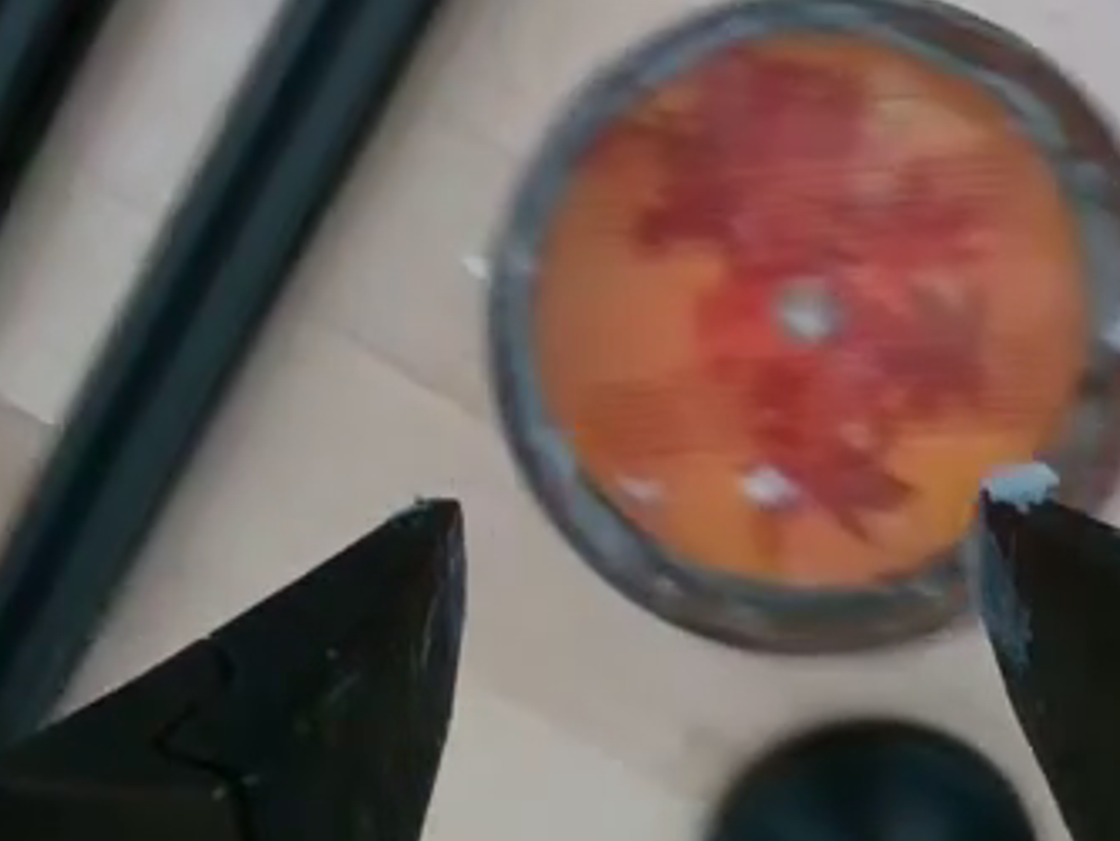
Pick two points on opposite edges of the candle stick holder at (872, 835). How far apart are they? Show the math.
Physical size ≈ 6.4 cm
Edge pixels: (707, 827), (1030, 827)
Size in the image = 1030 - 707 = 323 px
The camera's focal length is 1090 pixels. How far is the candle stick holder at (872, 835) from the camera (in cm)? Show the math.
Depth = focal length · physical size / size in the image = 1090 · 6.4 / 323 = 21.6 cm
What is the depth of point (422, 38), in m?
0.204
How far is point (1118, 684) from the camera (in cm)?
8.1
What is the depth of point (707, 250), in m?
0.144
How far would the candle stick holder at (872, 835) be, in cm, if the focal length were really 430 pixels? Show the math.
Depth = focal length · physical size / size in the image = 430 · 6.4 / 323 = 8.5 cm
